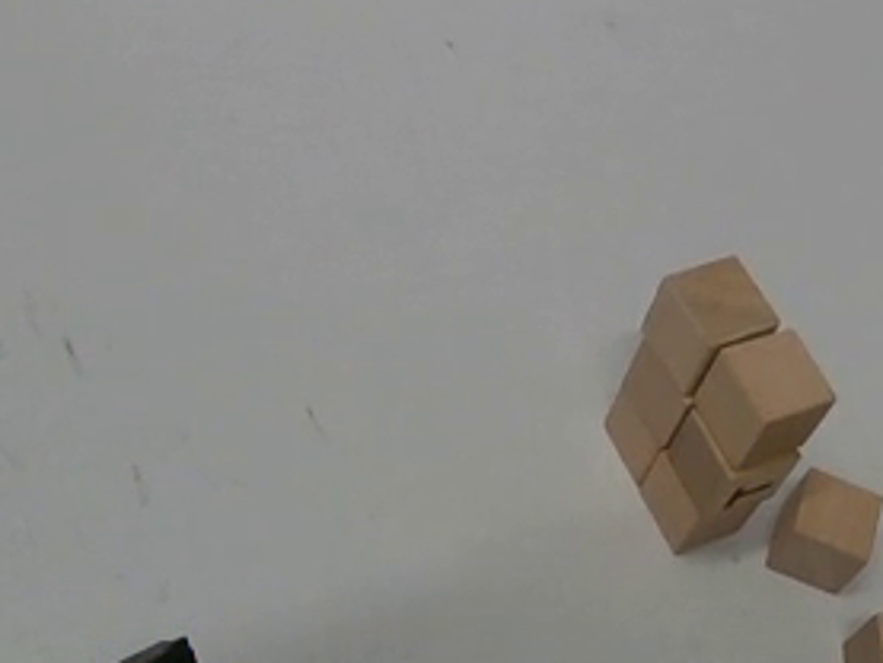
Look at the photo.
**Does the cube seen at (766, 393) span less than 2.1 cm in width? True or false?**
False.

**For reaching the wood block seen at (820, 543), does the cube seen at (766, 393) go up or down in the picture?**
down

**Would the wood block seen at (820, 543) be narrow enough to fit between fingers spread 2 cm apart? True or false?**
False.

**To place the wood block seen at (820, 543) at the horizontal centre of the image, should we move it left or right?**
left

